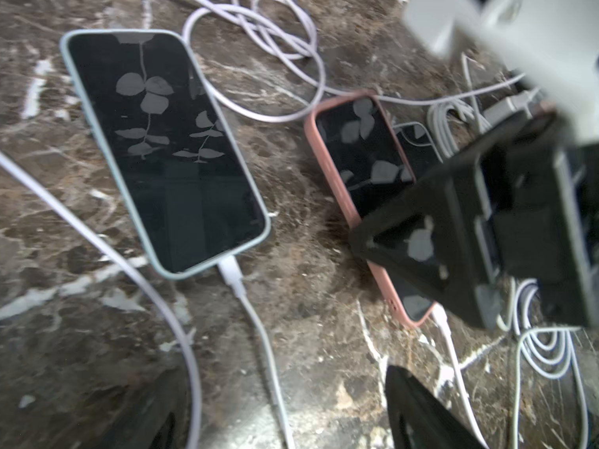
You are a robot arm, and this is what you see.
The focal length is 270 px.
How far in front of the end effector tip, along its axis, is the small phone located at (166, 143) in cm? Answer in JSON.
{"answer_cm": 10.4}
How far apart are the fingertips and the pink-cased phone located at (342, 195) in cm? Answer in JSON.
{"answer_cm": 11.2}
State the lateral offset of the small phone located at (166, 143) with respect to the gripper tips. Use cm. Answer in JSON. Positive means left.
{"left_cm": 7.2}
